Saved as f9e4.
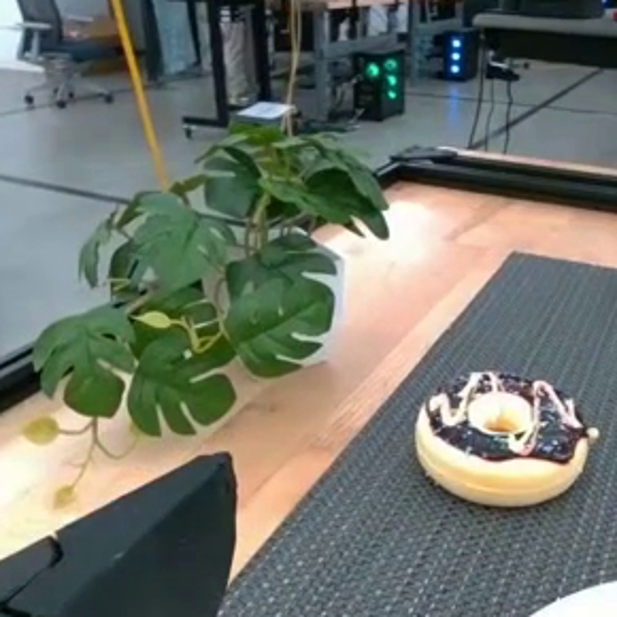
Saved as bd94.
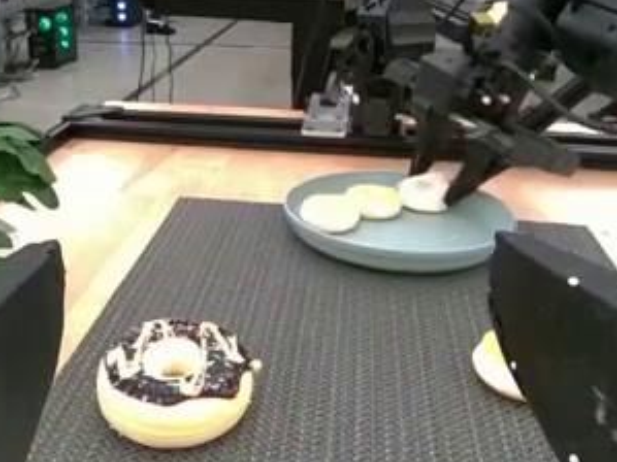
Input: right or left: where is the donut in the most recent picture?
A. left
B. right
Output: A
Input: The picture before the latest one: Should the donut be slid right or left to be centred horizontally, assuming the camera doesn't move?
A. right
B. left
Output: B
